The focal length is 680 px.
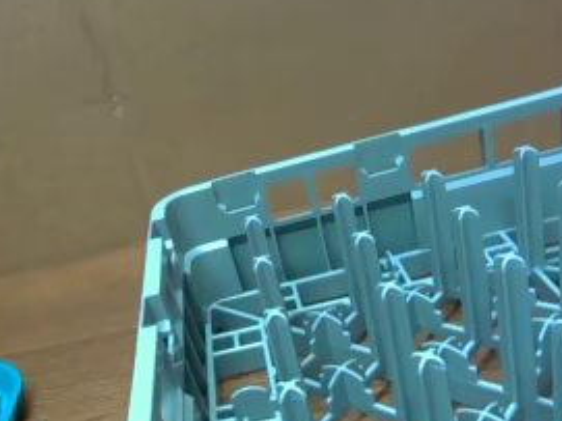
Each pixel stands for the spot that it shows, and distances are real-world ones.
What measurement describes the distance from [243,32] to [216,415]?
12.92 inches

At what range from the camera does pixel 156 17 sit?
558mm

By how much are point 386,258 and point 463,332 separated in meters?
0.078

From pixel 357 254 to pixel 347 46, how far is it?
9.13 inches

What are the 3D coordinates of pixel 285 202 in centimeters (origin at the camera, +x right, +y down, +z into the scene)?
(0.1, -0.5, 46.8)

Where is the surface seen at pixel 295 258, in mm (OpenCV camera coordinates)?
(8, 33, 461)

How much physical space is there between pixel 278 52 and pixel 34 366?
0.323 m

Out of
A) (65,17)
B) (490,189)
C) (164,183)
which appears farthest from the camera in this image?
(164,183)

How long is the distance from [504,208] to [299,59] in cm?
21.7

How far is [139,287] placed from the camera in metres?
0.560

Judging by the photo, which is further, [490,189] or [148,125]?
[148,125]

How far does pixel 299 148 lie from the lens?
2.011 ft

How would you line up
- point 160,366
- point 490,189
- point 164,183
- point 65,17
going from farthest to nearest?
point 164,183
point 65,17
point 490,189
point 160,366

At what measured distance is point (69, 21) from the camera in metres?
0.553

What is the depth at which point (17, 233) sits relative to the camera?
0.629m

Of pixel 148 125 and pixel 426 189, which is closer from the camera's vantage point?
pixel 426 189

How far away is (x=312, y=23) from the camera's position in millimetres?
570

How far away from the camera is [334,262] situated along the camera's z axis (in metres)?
0.463

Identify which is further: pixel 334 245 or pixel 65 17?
pixel 65 17

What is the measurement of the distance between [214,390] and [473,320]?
0.152 m

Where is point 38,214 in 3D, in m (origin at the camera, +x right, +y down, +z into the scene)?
(-0.234, 0.004, 0.622)

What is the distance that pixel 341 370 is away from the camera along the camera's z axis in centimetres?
37.0

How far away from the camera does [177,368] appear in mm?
303
